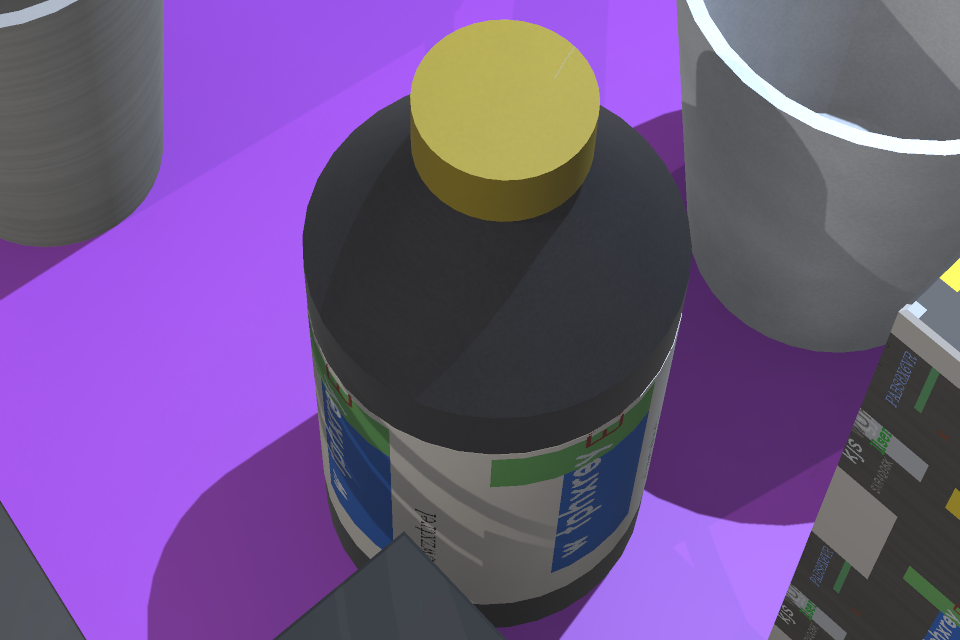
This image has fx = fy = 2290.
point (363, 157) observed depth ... 39.5 cm
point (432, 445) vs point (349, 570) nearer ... Point (432, 445)
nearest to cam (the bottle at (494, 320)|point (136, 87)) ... The bottle at (494, 320)
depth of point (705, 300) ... 51.9 cm
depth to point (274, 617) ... 48.3 cm
